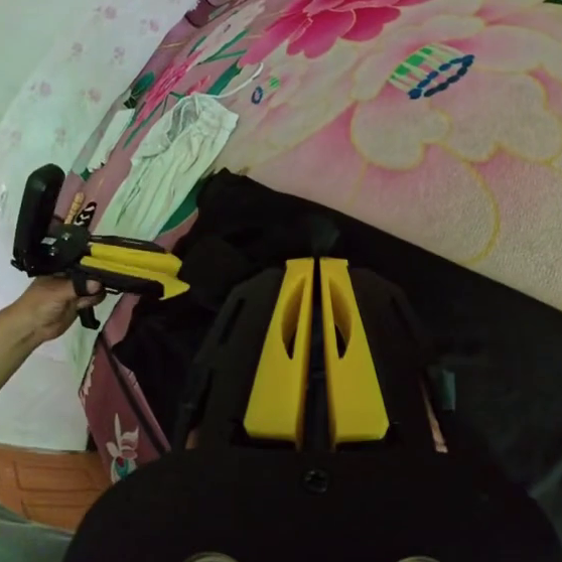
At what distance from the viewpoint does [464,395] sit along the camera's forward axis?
6.42 inches

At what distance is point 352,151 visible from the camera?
0.305 meters

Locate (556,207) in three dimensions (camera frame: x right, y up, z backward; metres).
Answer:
(0.227, 0.058, -0.157)

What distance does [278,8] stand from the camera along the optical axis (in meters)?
0.715

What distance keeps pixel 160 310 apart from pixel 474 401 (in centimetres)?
37.5

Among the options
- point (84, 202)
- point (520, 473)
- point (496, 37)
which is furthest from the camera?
point (84, 202)

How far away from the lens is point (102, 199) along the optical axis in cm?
96.7

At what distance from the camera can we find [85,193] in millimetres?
1315

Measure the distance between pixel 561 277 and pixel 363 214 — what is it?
192mm

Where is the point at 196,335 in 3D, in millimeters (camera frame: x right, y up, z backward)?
(-98, -64, -319)

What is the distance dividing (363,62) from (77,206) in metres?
1.521

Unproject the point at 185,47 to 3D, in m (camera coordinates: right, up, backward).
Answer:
(-0.599, 1.330, -1.255)

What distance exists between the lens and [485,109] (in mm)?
214

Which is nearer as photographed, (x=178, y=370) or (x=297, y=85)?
(x=178, y=370)

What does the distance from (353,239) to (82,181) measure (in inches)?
72.45

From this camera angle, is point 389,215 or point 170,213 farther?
point 170,213

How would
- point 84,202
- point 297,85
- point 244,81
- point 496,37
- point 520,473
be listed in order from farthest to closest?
1. point 84,202
2. point 244,81
3. point 297,85
4. point 496,37
5. point 520,473

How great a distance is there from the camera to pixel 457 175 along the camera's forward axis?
0.720 feet

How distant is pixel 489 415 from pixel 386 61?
45.7 cm

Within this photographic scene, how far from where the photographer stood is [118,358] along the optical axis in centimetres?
39.9

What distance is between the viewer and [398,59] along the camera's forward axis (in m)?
0.308

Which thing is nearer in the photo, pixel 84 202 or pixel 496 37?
pixel 496 37

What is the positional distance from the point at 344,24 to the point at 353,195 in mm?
460
